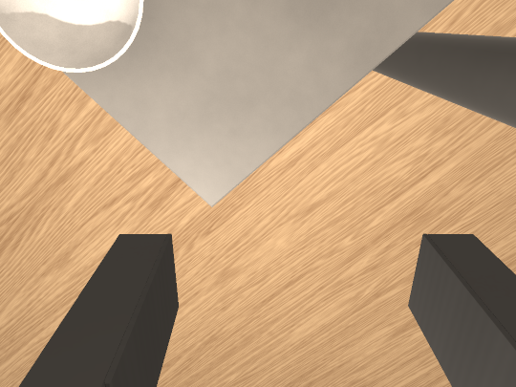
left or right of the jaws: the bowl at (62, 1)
left
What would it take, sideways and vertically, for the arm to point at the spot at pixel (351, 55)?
right 7.3 cm, up 3.3 cm
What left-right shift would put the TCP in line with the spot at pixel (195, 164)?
left 7.0 cm
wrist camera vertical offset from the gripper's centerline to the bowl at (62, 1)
up 7.5 cm
